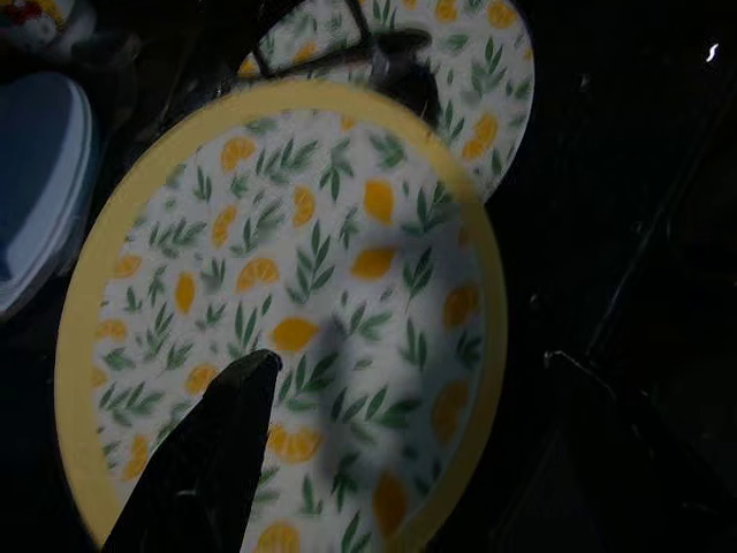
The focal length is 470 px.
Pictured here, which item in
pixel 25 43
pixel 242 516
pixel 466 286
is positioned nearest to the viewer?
pixel 242 516

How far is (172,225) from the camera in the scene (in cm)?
22.9

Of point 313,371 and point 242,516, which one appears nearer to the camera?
point 242,516

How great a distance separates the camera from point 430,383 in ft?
0.516

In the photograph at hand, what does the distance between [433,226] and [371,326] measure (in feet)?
0.144

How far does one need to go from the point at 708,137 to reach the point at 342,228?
0.496 feet

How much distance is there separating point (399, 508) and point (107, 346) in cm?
15.9

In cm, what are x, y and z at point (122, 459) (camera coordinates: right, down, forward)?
(-10.9, 7.9, 20.1)

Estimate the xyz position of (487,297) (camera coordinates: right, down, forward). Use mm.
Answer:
(37, 7, 153)

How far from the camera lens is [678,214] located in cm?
18.1

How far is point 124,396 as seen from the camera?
212 millimetres

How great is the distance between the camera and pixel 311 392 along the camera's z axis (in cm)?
18.0

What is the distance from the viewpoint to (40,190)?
0.330 metres

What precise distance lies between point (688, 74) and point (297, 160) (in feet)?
0.559

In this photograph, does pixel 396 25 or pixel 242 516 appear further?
pixel 396 25

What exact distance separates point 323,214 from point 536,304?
9.6 cm

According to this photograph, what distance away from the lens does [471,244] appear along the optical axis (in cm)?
16.1

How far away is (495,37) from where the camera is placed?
232 mm

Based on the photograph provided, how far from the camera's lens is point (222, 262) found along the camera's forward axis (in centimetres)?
21.7

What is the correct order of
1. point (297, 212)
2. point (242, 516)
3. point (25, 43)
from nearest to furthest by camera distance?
point (242, 516) < point (297, 212) < point (25, 43)

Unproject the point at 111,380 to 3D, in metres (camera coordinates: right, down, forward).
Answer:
(-0.122, 0.049, 0.216)

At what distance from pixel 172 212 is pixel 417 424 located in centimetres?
15.8

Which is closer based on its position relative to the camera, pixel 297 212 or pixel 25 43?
pixel 297 212
